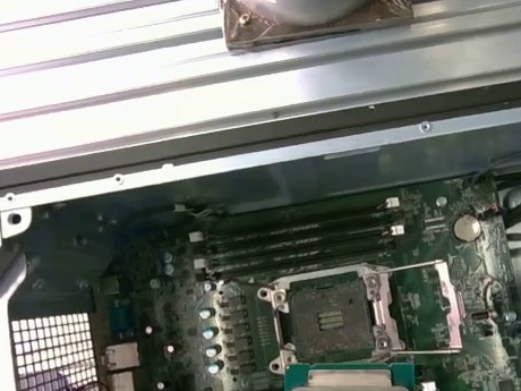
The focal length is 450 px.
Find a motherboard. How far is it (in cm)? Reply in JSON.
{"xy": [223, 298], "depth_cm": 34.3}
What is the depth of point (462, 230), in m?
0.338
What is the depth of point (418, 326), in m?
0.339
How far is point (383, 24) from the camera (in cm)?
37.0
